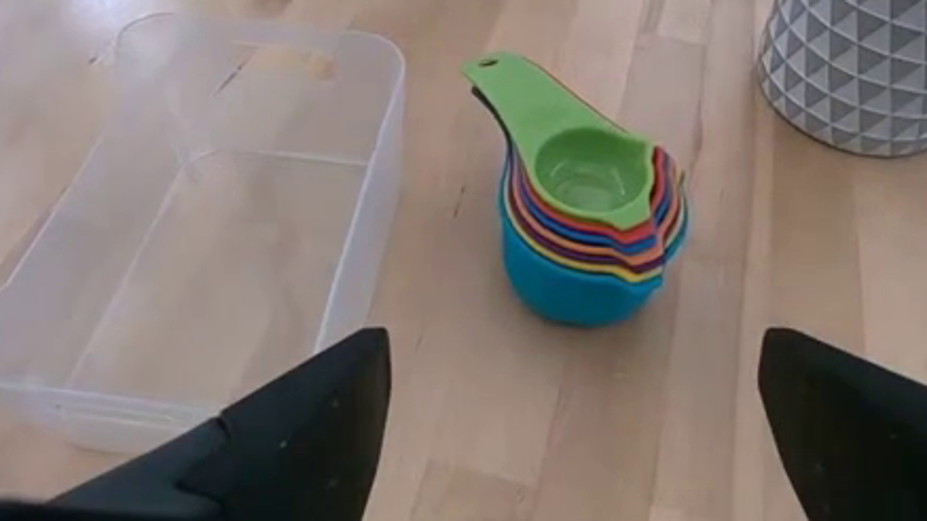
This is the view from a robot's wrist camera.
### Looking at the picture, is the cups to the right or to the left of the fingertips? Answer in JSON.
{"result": "right"}

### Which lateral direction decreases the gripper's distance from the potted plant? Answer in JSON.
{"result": "right"}

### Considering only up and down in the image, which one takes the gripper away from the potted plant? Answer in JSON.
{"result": "down"}

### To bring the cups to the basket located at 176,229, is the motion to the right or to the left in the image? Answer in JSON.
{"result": "left"}

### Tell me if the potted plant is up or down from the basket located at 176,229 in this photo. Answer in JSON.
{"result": "up"}

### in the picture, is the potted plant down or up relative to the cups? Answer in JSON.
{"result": "up"}

